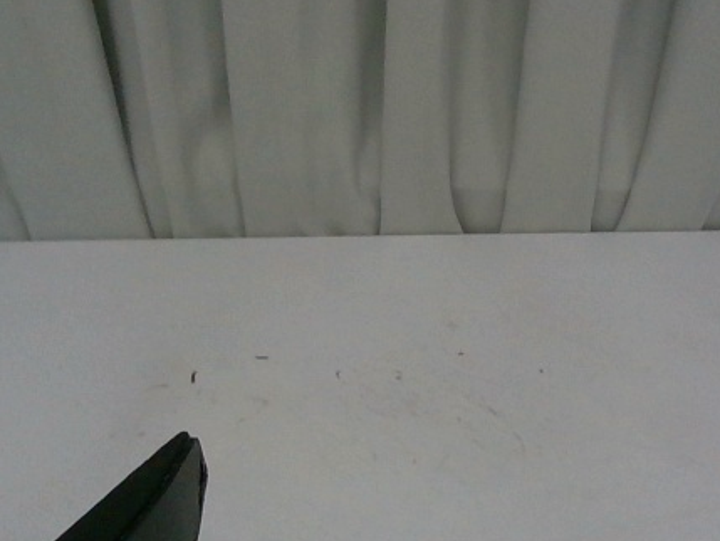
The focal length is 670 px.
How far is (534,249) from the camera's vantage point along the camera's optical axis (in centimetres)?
69.7

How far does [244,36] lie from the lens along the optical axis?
55.7cm

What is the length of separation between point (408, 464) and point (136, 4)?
41.8 cm

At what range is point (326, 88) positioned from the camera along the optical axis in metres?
0.584

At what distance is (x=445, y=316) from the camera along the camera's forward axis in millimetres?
604

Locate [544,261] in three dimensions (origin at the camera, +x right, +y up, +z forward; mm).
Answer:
(190, 9, 680)

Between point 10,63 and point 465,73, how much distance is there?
385 mm

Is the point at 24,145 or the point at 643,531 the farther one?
the point at 24,145

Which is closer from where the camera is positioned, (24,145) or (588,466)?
(588,466)

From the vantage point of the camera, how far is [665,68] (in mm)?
570

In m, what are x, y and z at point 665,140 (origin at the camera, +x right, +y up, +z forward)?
(0.281, 0.120, 0.603)

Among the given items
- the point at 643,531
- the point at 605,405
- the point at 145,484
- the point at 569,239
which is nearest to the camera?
the point at 145,484

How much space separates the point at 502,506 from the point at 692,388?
201mm

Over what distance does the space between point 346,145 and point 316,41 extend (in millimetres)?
96

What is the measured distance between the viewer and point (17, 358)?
569 millimetres

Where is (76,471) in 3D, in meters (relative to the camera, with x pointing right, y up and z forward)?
(-0.191, -0.136, 0.455)

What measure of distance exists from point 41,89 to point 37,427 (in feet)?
0.948

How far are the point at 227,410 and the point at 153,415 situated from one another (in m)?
0.054

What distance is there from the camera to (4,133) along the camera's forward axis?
609 mm

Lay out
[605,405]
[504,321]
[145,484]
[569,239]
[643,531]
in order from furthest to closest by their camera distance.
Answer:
[569,239] > [504,321] > [605,405] > [643,531] > [145,484]

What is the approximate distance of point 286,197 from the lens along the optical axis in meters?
0.636

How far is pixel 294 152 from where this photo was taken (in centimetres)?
61.3

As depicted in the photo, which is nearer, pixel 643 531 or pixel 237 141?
pixel 643 531
